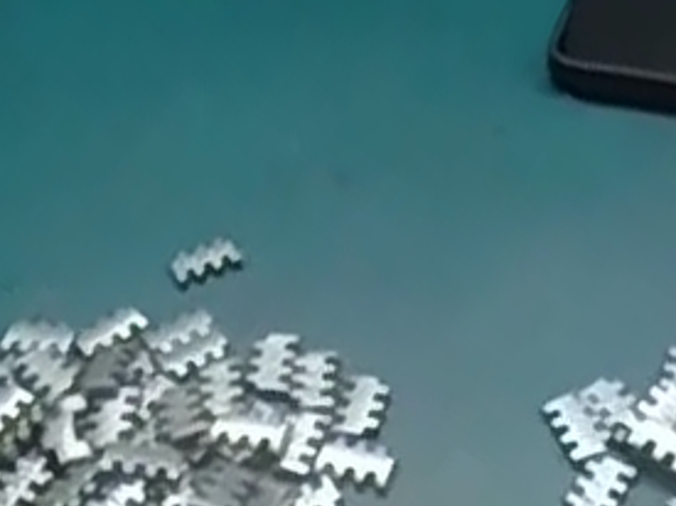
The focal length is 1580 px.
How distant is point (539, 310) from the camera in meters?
0.44

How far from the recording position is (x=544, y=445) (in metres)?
0.41

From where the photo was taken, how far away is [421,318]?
44.1 cm

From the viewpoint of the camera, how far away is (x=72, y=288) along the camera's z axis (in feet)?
1.54

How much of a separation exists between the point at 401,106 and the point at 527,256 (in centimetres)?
8.4

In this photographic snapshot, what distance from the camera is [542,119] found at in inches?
19.50

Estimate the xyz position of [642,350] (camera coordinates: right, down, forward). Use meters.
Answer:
(0.082, 0.026, 0.424)

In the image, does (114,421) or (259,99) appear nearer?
(114,421)

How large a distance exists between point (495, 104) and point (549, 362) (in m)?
0.11

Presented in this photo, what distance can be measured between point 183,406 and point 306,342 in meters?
0.04

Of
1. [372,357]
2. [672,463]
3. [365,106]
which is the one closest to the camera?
[672,463]

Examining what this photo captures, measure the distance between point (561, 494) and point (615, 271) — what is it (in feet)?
0.27

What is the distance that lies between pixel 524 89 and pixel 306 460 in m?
0.16

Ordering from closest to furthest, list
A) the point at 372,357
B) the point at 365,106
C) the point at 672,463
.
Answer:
1. the point at 672,463
2. the point at 372,357
3. the point at 365,106

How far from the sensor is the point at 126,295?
18.13 inches

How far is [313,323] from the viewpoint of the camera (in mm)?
443

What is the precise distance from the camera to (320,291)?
0.45 metres

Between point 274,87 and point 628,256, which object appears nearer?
point 628,256

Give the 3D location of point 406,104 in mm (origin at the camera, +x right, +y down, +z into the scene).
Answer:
(23, -49, 514)

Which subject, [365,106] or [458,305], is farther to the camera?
[365,106]

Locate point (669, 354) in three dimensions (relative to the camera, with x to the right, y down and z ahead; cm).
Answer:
(8.9, 2.7, 41.9)

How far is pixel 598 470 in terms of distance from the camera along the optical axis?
0.40 m

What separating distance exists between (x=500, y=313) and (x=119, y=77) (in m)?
0.17
